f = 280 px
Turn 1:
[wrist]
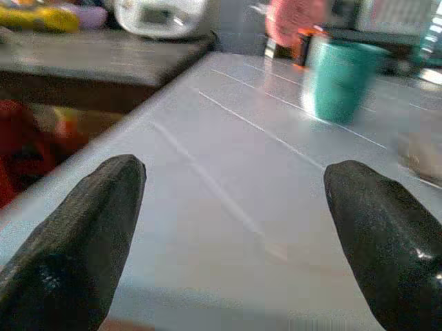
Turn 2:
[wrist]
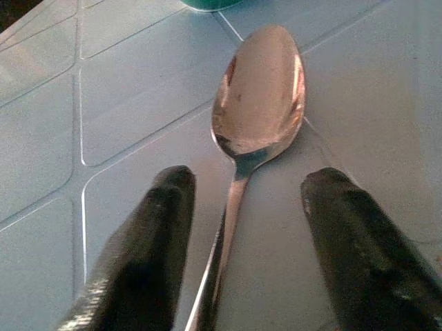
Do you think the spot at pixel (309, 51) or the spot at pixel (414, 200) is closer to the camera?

Comparing the spot at pixel (309, 51) and the spot at pixel (414, 200), the smaller distance from the camera belongs to the spot at pixel (414, 200).

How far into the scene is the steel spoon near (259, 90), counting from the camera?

The distance from the camera to the steel spoon near (259, 90) is 0.128 m.

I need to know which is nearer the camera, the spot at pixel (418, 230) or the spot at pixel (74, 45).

Of the spot at pixel (418, 230) and the spot at pixel (74, 45), the camera is closer to the spot at pixel (418, 230).

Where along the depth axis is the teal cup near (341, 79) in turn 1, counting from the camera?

The camera sees the teal cup near (341, 79) in turn 1 at a depth of 0.324 m.

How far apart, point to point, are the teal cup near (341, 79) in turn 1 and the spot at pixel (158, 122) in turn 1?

The real-world distance between the teal cup near (341, 79) in turn 1 and the spot at pixel (158, 122) in turn 1 is approximately 0.220 m.

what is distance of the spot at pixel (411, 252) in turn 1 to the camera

In camera coordinates, the spot at pixel (411, 252) in turn 1 has a depth of 0.060 m.

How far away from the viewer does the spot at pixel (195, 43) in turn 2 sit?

Seen from the camera, the spot at pixel (195, 43) in turn 2 lies at a depth of 0.164 m.

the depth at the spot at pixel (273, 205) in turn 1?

Along the camera's viewing axis, the spot at pixel (273, 205) in turn 1 is 0.209 m out.

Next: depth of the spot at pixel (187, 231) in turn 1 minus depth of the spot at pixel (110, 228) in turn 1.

Behind the spot at pixel (110, 228) in turn 1, at a greater camera distance, sits the spot at pixel (187, 231) in turn 1, by 0.107 m.

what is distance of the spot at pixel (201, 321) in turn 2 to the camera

The depth of the spot at pixel (201, 321) in turn 2 is 0.086 m.

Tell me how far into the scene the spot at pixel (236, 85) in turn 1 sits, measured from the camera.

The spot at pixel (236, 85) in turn 1 appears at a camera distance of 0.487 m.

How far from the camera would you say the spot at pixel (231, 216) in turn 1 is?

In camera coordinates, the spot at pixel (231, 216) in turn 1 has a depth of 0.195 m.

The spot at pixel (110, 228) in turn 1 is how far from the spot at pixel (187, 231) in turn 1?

The real-world distance between the spot at pixel (187, 231) in turn 1 and the spot at pixel (110, 228) in turn 1 is approximately 0.111 m.

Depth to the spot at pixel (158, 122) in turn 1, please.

In camera coordinates, the spot at pixel (158, 122) in turn 1 has a depth of 0.330 m.

